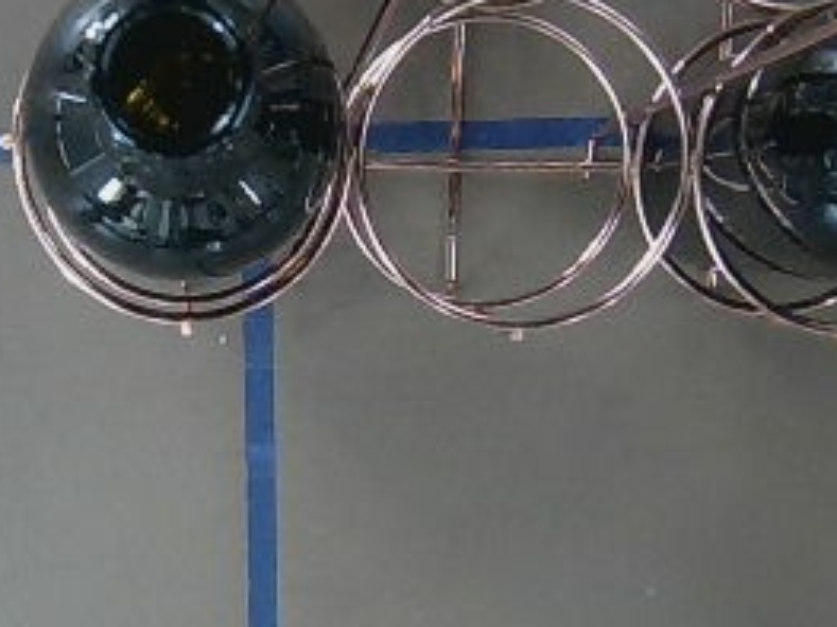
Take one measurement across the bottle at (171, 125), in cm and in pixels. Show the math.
Physical size ≈ 7.1 cm
Edge pixels: (39, 192), (324, 50)
Apparent size = √((324 − 39)² + (192 − 50)²) = 318 px
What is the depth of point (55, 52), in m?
0.32
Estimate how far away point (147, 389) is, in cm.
49.4
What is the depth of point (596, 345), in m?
0.50
